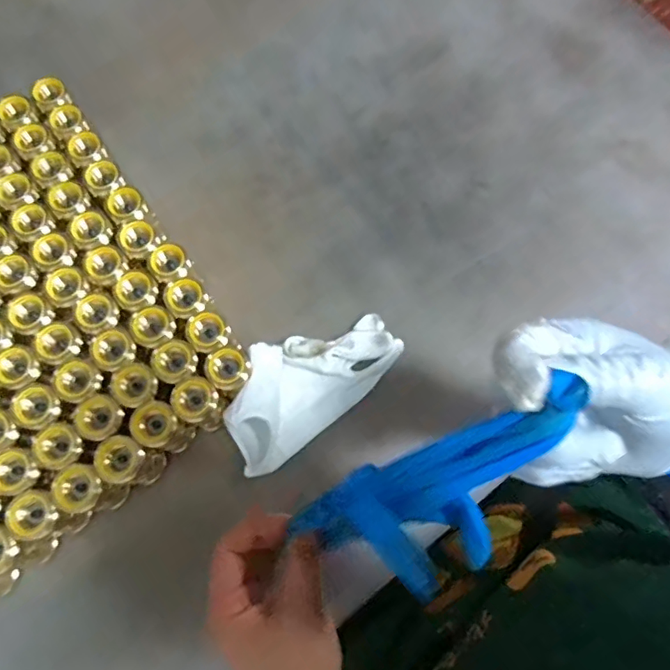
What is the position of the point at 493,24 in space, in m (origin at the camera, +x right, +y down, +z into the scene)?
(0.161, -0.315, 0.515)

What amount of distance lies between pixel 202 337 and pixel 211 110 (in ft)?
0.804

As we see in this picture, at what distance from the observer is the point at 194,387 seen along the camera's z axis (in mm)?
363

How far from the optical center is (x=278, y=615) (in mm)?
272

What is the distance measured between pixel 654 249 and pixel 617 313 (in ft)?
0.246

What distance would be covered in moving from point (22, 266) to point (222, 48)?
296 millimetres

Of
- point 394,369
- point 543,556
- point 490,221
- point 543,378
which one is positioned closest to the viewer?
point 543,378

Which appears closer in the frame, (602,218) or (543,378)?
(543,378)

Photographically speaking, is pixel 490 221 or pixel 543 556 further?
pixel 490 221

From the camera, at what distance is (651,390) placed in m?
0.215

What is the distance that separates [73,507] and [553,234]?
0.437m

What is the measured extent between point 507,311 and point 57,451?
0.370 metres

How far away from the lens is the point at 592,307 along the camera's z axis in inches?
17.48

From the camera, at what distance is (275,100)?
0.491m

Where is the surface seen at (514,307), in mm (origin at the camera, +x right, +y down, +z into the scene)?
(157, -24, 444)

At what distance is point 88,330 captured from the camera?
1.227 feet

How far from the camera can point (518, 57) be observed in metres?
0.500

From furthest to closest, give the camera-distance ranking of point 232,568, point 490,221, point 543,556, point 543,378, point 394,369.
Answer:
point 490,221 → point 394,369 → point 543,556 → point 232,568 → point 543,378

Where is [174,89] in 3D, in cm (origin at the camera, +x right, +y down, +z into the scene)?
(-15.8, -24.1, 50.0)

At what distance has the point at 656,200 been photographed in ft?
1.552

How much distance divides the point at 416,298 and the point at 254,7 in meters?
0.353

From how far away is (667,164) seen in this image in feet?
1.574

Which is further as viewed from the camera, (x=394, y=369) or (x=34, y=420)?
(x=394, y=369)
